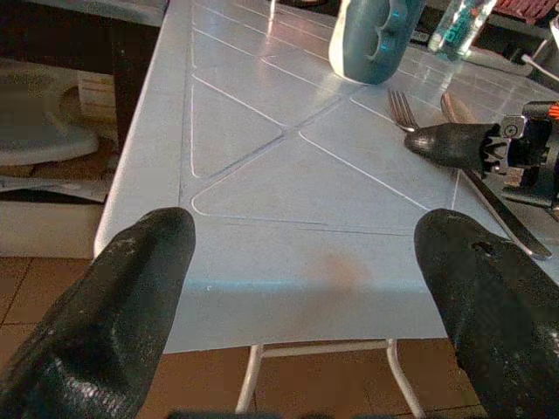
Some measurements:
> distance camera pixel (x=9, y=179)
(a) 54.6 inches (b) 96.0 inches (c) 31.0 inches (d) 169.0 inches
c
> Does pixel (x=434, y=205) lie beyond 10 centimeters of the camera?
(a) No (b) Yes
b
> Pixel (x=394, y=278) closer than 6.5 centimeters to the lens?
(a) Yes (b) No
b
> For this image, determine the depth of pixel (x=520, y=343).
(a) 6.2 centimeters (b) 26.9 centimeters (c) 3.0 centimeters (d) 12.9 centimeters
a
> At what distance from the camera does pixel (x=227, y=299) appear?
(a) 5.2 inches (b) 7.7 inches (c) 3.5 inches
a
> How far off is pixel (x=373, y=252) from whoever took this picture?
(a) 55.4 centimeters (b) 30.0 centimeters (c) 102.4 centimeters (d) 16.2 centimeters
d
